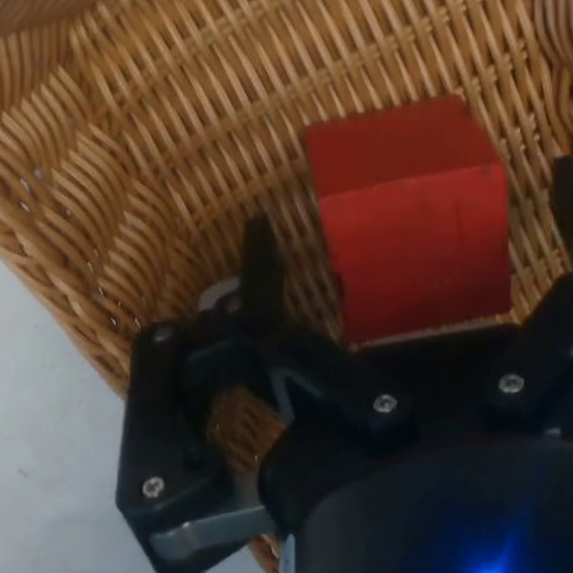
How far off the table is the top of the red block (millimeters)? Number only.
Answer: 70
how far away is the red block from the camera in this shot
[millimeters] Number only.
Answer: 222
